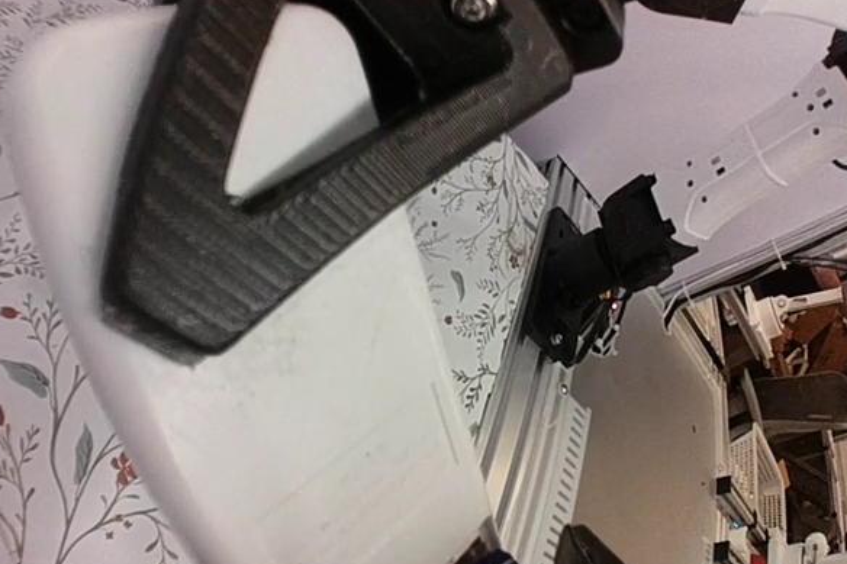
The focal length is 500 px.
> lateral delta fingertips to the flower-printed table cover seen at column 42, row 466
Measure in meters. Return JSON. Count right as positive.
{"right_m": -0.167}
> how far till the fingertips are even with the flower-printed table cover seen at column 42, row 466
Measure in meters. Return JSON.
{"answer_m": 0.061}
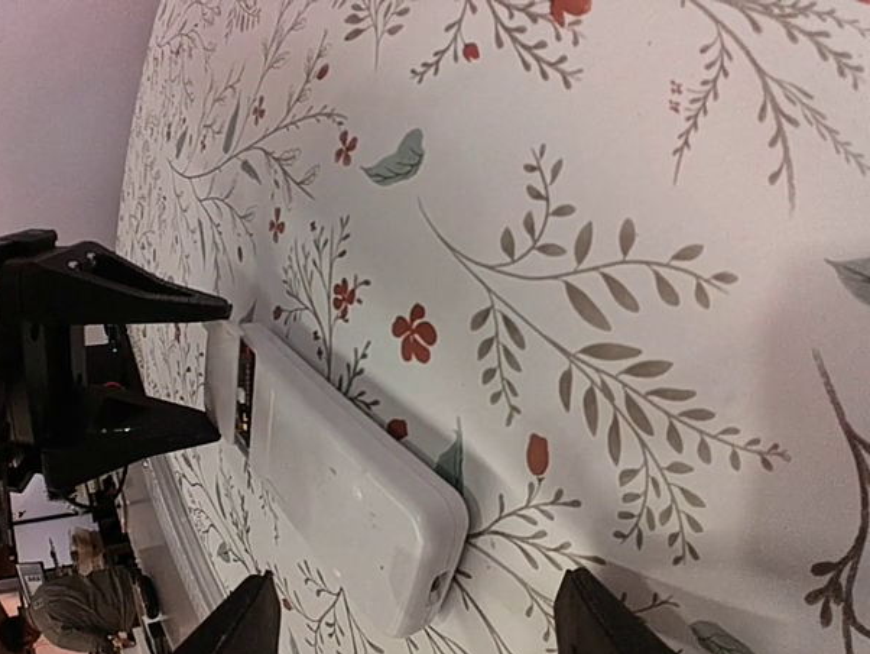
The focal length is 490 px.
> lateral delta fingertips to the flower-printed table cover seen at column 557, row 232
Measure in meters. Return JSON. Count right as positive.
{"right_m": 0.030}
> how far till the fingertips are even with the flower-printed table cover seen at column 557, row 232
Measure in meters. Return JSON.
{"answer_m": 0.036}
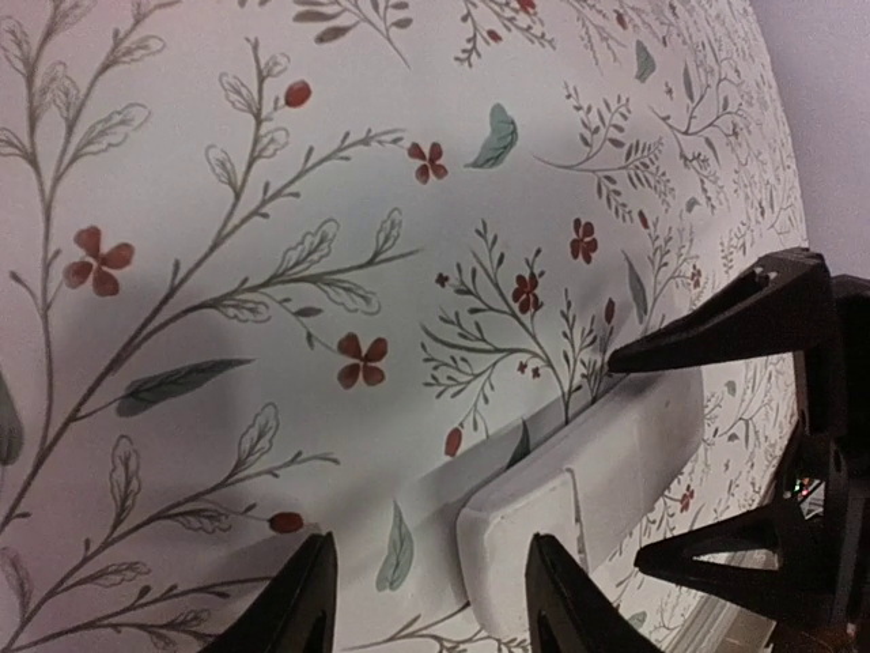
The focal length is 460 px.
> lateral delta fingertips to the flower-printed table cover seen at column 321, row 238
Measure in meters. Return JSON. Positive means right.
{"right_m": -0.025}
> how far till the fingertips are even with the flower-printed table cover seen at column 321, row 238
Measure in meters. Return JSON.
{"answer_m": 0.037}
